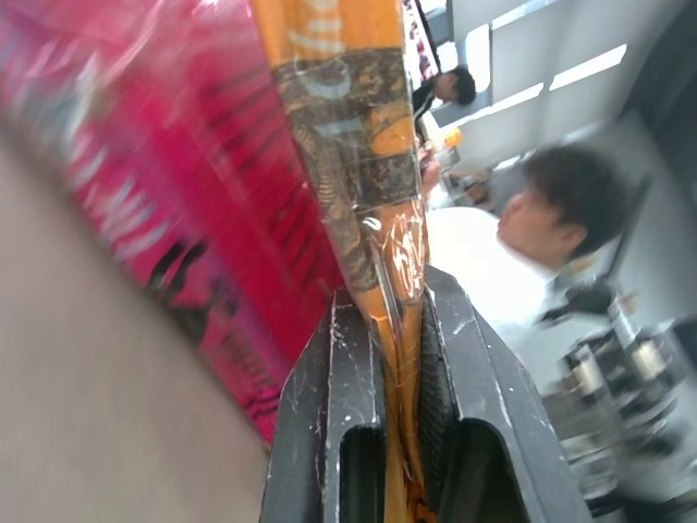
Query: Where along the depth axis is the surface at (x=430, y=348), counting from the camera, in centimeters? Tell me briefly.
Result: Roughly 6.9 centimeters.
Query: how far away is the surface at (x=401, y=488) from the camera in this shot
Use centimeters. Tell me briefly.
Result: 7.6 centimeters from the camera.
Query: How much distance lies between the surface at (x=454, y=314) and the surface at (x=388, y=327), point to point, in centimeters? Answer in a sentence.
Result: It comes to 1.1 centimeters.
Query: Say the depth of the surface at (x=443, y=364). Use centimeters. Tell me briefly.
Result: Roughly 6.4 centimeters.
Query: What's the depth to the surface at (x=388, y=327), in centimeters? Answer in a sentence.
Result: It's 7.0 centimeters away.
